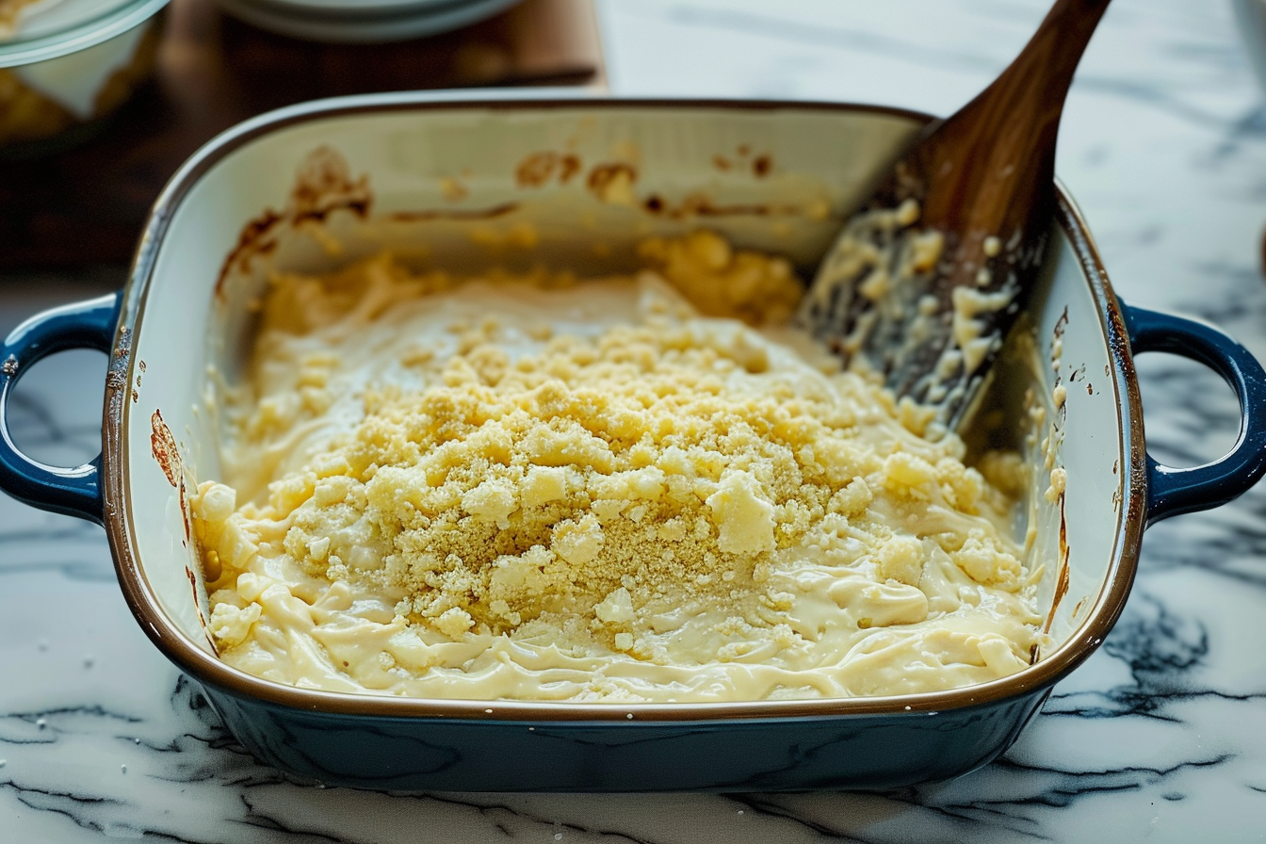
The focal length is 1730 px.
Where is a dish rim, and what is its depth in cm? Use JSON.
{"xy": [595, 712], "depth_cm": 39.8}
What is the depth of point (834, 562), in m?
0.462
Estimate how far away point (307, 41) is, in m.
0.596
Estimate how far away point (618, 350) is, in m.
0.515
